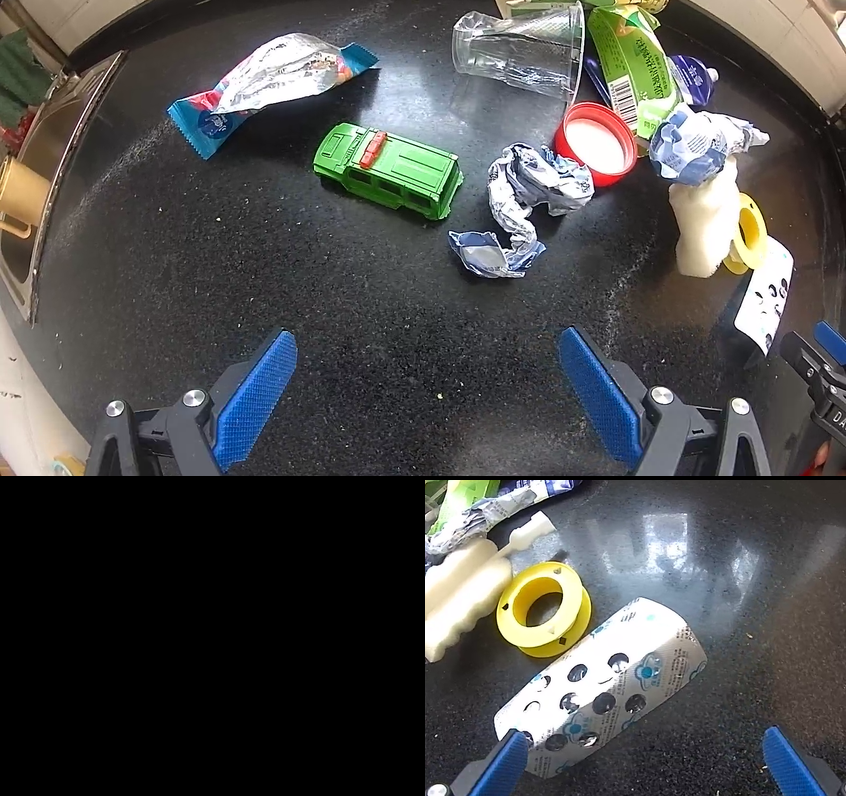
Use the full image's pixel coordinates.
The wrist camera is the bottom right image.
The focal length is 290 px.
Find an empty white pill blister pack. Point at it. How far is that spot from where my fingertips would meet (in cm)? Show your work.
Where the fingertips would meet: at (648, 732), depth ≈ 12.9 cm
Empty white pill blister pack: at (598, 690), depth ≈ 13.6 cm
Forward = object depth - fingertip depth = 13.6 - 12.9 = 0.7 cm
Right of the fingertips ≈ -2.4 cm
Down from the fingertips ≈ -1.8 cm
Total distance = sqrt(forward^2 + right^2 + down^2) = sqrt(0.7^2 + (-2.4)^2 + (-1.8)^2) = 3.1 cm
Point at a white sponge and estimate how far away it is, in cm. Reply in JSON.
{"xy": [457, 604], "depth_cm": 15.2}
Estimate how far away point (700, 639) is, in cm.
16.5
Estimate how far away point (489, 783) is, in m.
0.076
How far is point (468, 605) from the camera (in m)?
0.154
